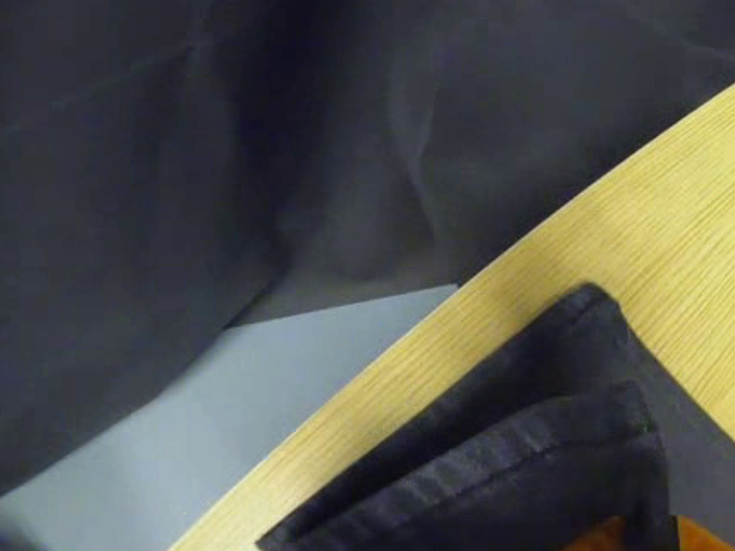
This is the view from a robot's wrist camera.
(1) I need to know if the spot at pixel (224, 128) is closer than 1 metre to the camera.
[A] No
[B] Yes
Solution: [B]
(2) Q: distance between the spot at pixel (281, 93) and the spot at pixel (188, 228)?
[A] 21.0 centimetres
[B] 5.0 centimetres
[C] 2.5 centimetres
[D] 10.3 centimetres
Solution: [A]
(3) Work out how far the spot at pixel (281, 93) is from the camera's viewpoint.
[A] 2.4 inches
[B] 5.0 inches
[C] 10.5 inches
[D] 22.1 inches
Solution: [D]
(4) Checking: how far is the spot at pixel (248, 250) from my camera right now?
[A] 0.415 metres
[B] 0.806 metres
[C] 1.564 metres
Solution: [B]
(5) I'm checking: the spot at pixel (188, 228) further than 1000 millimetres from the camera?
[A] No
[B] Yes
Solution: [A]
